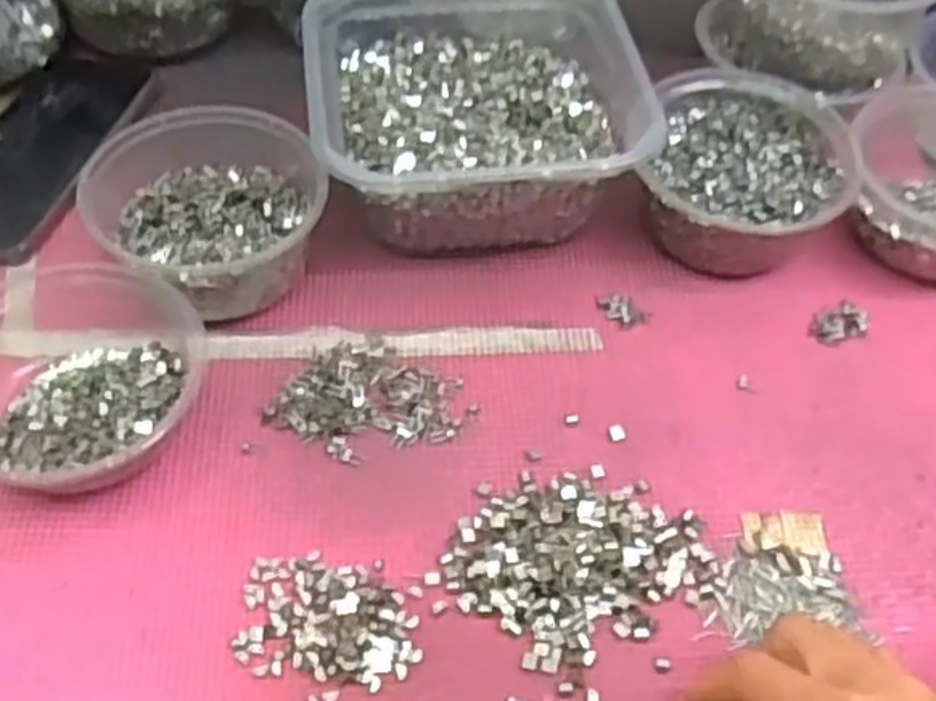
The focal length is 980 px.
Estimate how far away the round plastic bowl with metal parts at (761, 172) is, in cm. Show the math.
Edge pixels: (636, 172), (859, 172)
Real size ≈ 12.0 cm
Apparent size = 859 - 636 = 223 px
Distance = focal length · real size / apparent size = 980 · 12.0 / 223 = 52.7 cm
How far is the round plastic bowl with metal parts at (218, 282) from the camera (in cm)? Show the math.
Edge pixels: (76, 203), (326, 203)
Real size ≈ 12.5 cm
Apparent size = 326 - 76 = 250 px
Distance = focal length · real size / apparent size = 980 · 12.5 / 250 = 49.0 cm
